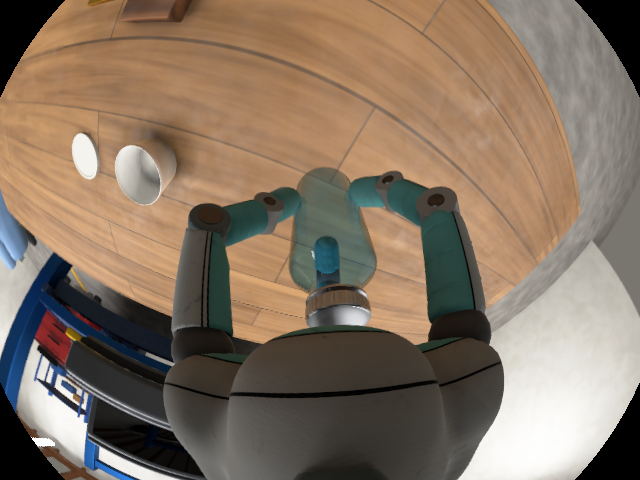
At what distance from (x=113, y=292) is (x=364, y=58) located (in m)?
3.875

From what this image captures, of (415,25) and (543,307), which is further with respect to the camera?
(543,307)

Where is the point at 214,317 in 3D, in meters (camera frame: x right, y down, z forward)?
(-0.035, 0.026, 0.061)

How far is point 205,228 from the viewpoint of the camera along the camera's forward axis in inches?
3.34

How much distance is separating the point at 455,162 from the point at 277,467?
0.376 m

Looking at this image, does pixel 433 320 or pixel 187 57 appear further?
pixel 187 57

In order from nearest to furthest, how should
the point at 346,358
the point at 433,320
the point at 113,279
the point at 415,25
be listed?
the point at 346,358
the point at 433,320
the point at 415,25
the point at 113,279

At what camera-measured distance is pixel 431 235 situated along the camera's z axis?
80mm

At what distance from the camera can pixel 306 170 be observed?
289 mm

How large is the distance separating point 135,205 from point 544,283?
5.271 metres

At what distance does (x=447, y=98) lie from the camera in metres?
0.210

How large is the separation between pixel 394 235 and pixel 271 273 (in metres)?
0.260

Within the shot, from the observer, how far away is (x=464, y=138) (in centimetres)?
24.7

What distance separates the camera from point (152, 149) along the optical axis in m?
0.204

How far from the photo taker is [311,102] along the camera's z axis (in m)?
0.225

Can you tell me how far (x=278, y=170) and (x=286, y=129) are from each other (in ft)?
0.202

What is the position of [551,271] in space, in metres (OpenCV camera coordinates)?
(4.196, 0.571, 2.119)

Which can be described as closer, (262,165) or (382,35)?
(382,35)

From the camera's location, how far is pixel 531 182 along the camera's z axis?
283 millimetres

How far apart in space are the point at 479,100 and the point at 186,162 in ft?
1.500

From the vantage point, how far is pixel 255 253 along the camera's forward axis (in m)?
0.395

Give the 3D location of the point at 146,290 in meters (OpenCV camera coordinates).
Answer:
(-0.550, 0.160, 0.497)

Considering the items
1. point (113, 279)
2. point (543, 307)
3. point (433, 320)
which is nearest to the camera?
point (433, 320)
